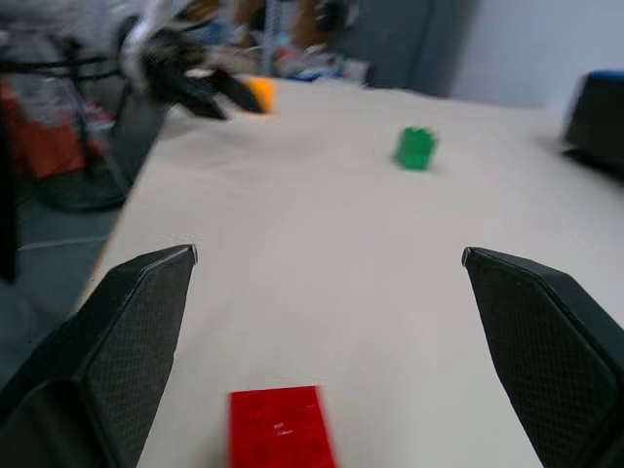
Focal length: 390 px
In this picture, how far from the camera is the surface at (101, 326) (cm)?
6.0 cm
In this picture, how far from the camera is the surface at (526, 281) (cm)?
7.4 cm
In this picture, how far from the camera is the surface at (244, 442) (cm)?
11.3 cm
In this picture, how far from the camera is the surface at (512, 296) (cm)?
7.9 cm
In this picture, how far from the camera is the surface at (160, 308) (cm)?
7.8 cm
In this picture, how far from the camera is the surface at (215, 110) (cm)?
37.7 cm
